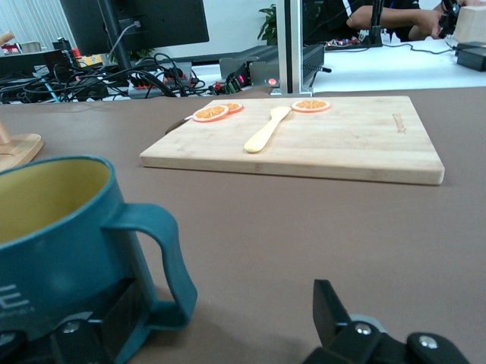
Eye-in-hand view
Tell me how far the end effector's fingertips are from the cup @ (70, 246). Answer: About 0.086 meters
